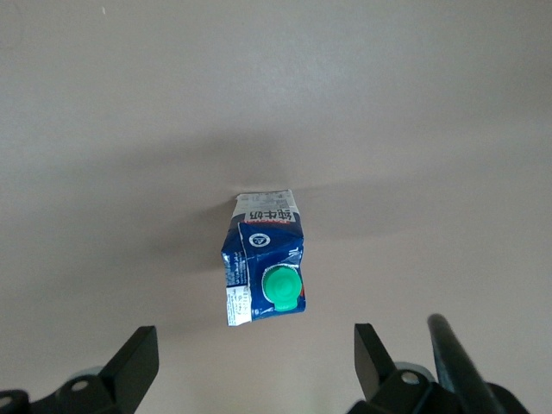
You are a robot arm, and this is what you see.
Where along the depth axis is the surface at (204, 113), counting from the camera? Measure in cm.

41.6 cm.

Where along the depth axis is the surface at (372, 213), counting from the camera? Measure in cm.

47.2 cm.

Where along the depth axis is the surface at (147, 40), counting from the camera? Measure in cm.

38.6 cm.

